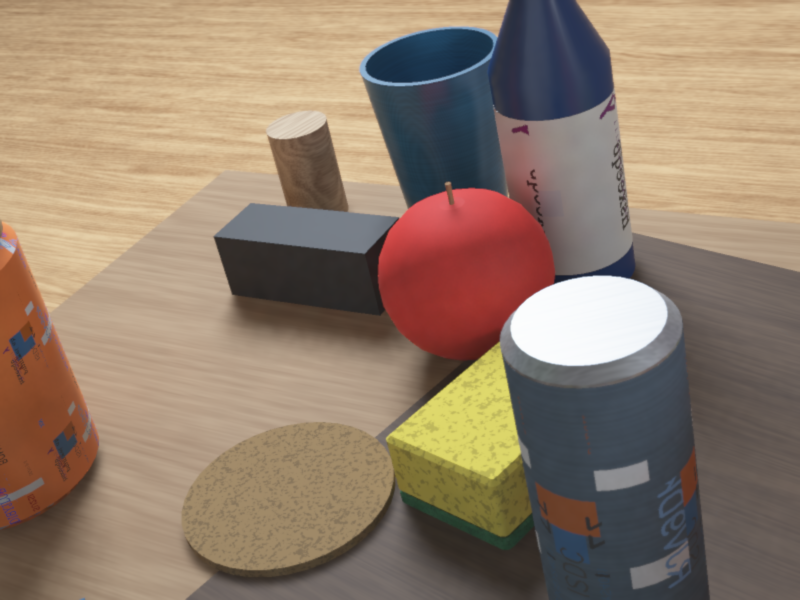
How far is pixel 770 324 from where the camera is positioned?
0.577 meters

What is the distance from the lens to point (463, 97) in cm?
62.9

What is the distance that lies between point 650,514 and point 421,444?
13.6 cm

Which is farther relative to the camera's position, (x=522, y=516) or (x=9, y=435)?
(x=9, y=435)

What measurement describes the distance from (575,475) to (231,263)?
34.7 centimetres

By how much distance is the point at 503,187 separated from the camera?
2.222 ft

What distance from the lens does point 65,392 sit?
0.563 m

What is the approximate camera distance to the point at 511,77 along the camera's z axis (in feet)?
1.875

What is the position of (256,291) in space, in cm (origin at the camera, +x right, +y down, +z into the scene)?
(-7.7, -0.5, 68.5)

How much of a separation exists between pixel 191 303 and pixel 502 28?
0.235 metres

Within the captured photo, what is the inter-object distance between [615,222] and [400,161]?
0.119m

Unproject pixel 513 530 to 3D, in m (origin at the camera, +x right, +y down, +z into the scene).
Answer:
(0.043, 0.088, 0.490)

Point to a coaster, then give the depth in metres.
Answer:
(288,499), 0.535 metres

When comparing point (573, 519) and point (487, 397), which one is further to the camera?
point (487, 397)

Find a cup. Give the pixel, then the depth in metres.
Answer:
(437, 111), 0.630 metres

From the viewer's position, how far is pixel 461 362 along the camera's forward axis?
1.972 ft

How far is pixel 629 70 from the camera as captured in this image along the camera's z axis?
244.5 centimetres

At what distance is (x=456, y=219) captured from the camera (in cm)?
56.3

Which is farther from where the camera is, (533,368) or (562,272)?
(562,272)
